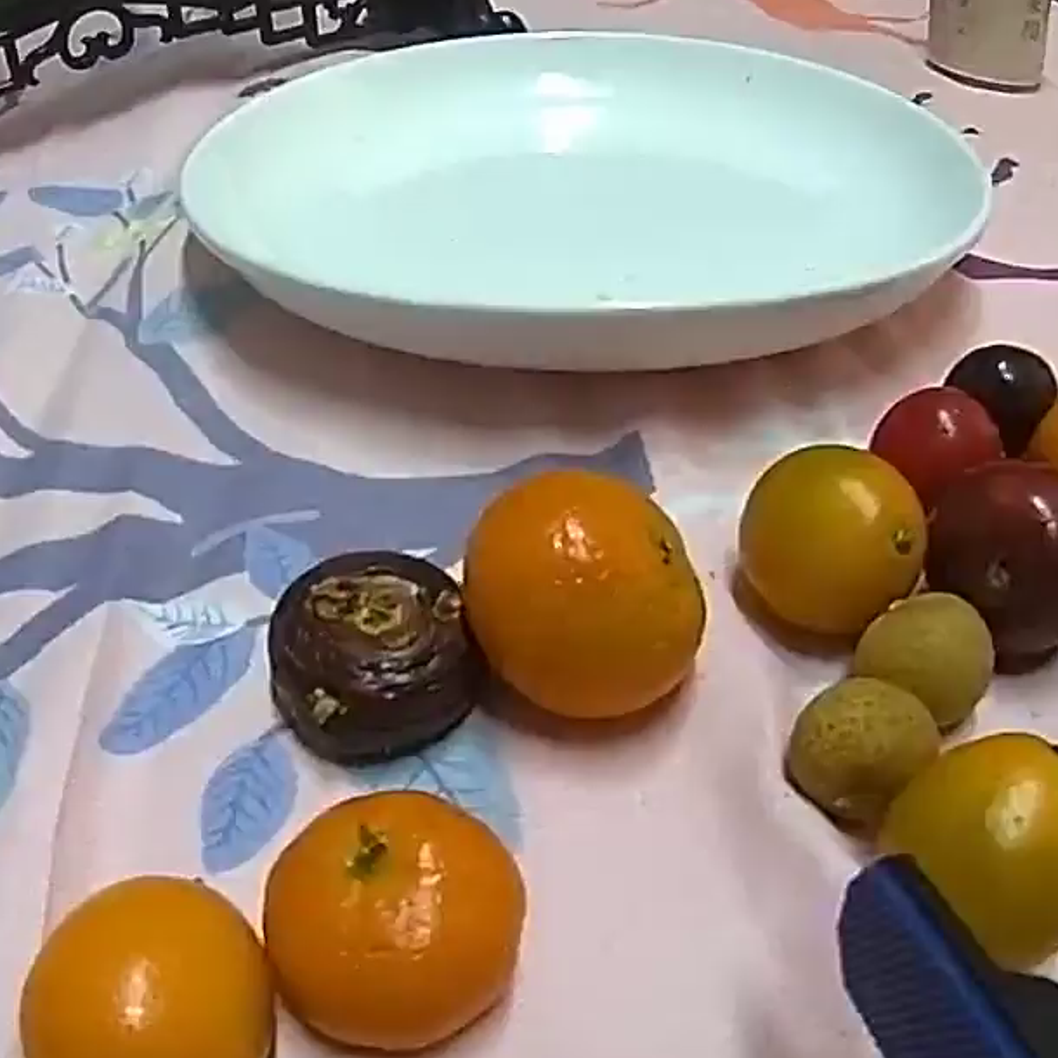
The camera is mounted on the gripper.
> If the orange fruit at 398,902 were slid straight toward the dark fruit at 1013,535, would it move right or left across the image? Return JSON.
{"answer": "right"}
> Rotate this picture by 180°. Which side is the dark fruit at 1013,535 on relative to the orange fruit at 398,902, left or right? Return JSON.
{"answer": "left"}
